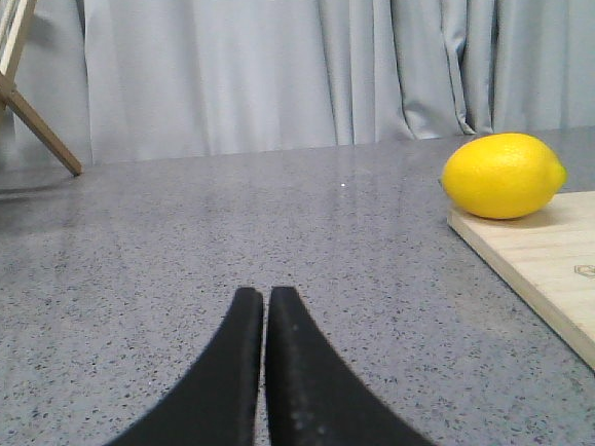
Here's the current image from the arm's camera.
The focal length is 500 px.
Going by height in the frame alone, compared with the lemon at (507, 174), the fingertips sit lower.
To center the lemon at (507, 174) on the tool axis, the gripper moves 0.179 m to the right and 0.055 m down.
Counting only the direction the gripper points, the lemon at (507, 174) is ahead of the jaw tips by 0.250 m.
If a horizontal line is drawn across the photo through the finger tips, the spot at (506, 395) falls below it.
